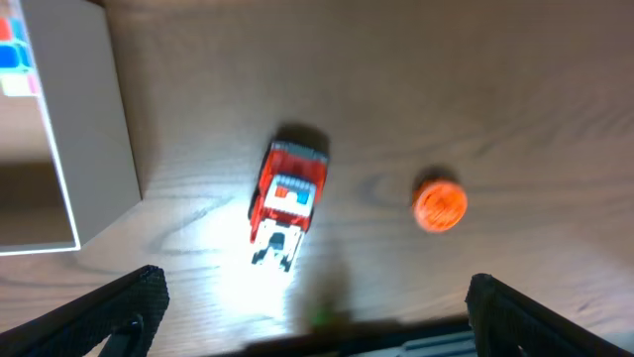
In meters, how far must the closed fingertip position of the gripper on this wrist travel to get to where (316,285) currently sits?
0.293

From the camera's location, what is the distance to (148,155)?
0.321m

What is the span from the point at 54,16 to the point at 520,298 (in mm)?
304

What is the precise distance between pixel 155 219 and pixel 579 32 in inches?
18.32

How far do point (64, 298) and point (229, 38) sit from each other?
343mm

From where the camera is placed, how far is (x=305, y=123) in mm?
320

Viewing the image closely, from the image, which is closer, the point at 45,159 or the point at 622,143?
the point at 45,159

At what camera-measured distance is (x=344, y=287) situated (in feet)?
1.233

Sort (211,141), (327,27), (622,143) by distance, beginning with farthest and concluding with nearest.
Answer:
(622,143) > (211,141) > (327,27)

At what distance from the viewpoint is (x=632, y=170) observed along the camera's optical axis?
35.1 cm

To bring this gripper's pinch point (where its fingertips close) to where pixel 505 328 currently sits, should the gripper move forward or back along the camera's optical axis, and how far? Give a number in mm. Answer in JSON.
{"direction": "back", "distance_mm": 18}

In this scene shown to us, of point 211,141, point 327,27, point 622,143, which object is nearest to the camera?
point 327,27

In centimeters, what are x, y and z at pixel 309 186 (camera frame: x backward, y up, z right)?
(-27.6, -0.8, -0.4)

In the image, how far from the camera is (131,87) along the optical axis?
0.302 meters

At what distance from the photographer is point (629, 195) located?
360 mm

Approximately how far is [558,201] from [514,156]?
0.264ft

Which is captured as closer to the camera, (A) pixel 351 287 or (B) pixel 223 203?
(B) pixel 223 203

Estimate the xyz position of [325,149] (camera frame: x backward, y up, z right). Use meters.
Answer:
(-0.328, 0.028, 0.012)

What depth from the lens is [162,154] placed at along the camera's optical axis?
0.321m

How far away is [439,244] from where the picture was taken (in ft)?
1.201

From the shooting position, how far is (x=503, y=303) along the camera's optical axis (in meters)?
0.076

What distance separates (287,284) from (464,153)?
24.2cm

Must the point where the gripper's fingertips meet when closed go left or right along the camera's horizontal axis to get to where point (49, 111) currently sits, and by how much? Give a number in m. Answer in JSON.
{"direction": "left", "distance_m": 0.173}

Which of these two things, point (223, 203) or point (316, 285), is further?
point (316, 285)

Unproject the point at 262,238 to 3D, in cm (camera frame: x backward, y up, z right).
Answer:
(-28.1, -5.3, -4.5)

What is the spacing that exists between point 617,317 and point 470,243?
23.5 cm

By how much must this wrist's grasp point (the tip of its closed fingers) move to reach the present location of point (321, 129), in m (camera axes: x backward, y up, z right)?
(-0.228, 0.083, 0.008)
